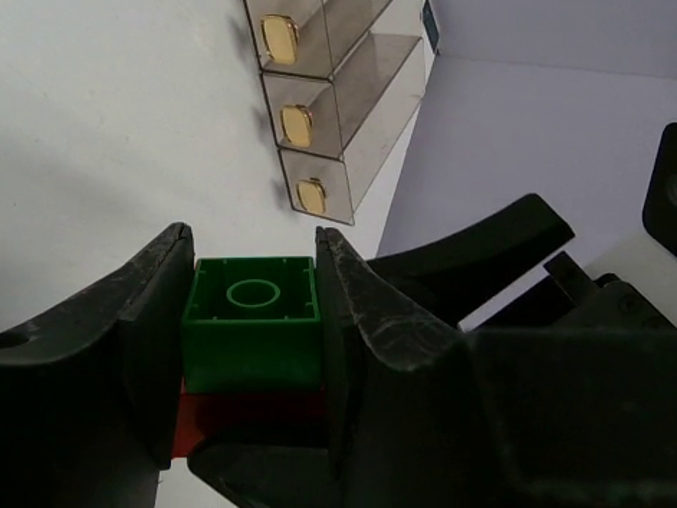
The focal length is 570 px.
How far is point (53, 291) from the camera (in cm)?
32.6
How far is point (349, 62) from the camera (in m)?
0.604
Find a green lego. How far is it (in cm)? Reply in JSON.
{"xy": [252, 321], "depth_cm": 12.5}
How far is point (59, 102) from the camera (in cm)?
30.3
